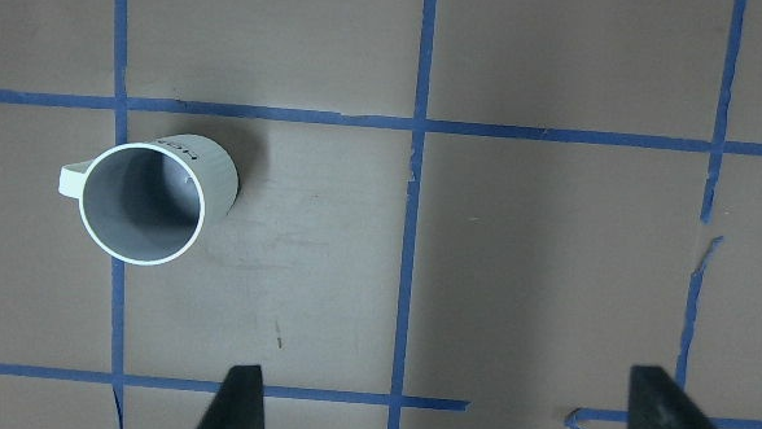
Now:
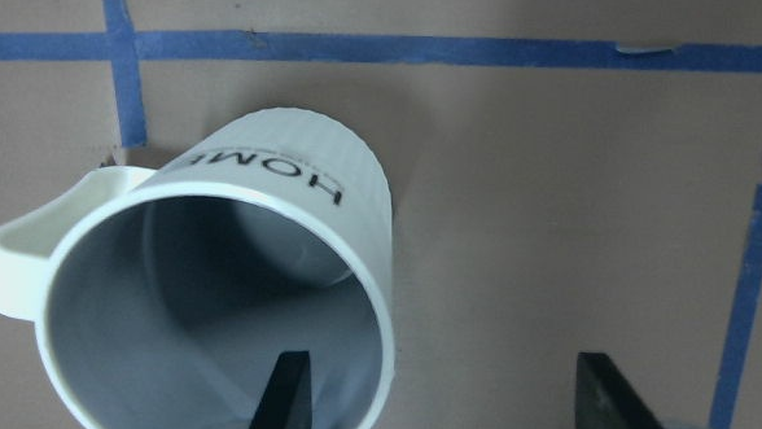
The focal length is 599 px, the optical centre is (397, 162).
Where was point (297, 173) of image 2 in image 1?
[180, 148]
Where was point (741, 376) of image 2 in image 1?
[411, 282]
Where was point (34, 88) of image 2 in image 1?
[78, 120]
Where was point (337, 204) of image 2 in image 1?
[193, 159]
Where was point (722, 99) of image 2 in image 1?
[387, 141]
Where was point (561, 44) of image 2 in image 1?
[315, 113]
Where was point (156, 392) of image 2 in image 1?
[119, 236]
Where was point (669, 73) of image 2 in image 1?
[362, 128]
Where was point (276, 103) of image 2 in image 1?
[187, 132]
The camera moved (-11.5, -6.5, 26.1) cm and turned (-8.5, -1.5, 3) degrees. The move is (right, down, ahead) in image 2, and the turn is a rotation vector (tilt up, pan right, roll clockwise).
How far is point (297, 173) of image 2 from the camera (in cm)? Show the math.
Match in image 1: (180, 148)
Lens distortion: small
Corrected for the turn = (180, 148) rotated by (8.5, 1.5, -3) degrees = (192, 70)
Parallax in x = 192 − 297 = -105 px
Pixels from centre = 192 − 397 = -205 px
Depth = (focal length × move right − pixels from centre × move ahead) ÷ parallax = (599 × (-11.5) − (-205) × 26.1) ÷ (-105) = (-6888.5 − (-5350.5)) ÷ (-105) = -1538 ÷ (-105) = 14.6 cm
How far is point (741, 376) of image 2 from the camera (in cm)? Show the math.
Match in image 1: (411, 282)
Lens distortion: small
Corrected for the turn = (411, 282) rotated by (8.5, 1.5, -3) degrees = (430, 190)
Parallax in x = 430 − 741 = -311 px
Pixels from centre = 430 − 397 = 33 px
Depth = (focal length × move right − pixels from centre × move ahead) ÷ parallax = (599 × (-11.5) − 33 × 26.1) ÷ (-311) = (-6888.5 − 861.3) ÷ (-311) = -7749.8 ÷ (-311) = 24.9 cm
